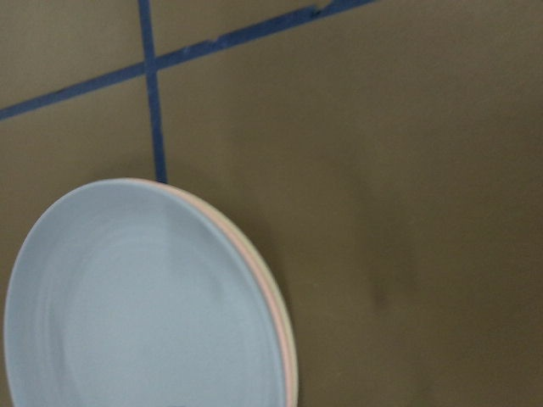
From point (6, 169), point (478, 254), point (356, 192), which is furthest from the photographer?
point (6, 169)

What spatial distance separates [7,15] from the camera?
13.53 inches

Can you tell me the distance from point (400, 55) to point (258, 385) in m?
0.21

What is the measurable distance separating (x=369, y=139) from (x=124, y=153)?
0.18 meters

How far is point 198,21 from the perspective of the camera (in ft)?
0.88

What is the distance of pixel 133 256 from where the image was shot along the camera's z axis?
0.27 metres

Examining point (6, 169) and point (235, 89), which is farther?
point (6, 169)

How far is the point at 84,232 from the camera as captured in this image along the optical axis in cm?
28.0

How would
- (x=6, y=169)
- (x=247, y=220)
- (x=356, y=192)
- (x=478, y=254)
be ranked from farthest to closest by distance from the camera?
(x=6, y=169) > (x=247, y=220) > (x=356, y=192) > (x=478, y=254)

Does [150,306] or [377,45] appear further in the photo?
[150,306]

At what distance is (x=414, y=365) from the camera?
21.6 centimetres

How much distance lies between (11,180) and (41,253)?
0.321ft

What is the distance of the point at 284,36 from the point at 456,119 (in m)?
0.11

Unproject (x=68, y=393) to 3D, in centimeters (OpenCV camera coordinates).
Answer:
(-15.4, 14.5, 29.5)

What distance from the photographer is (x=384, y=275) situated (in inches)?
8.73

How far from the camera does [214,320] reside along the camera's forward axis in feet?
0.81

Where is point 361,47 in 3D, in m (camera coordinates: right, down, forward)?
(0.052, -0.089, 0.227)

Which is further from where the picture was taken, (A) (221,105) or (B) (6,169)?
(B) (6,169)

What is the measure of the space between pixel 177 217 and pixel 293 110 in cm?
9.9

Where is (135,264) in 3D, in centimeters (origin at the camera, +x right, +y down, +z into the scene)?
(-9.4, 4.3, 27.0)

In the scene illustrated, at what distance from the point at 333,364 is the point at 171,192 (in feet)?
0.46

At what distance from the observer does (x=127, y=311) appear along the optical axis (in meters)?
0.28

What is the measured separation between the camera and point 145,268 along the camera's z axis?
0.27 meters
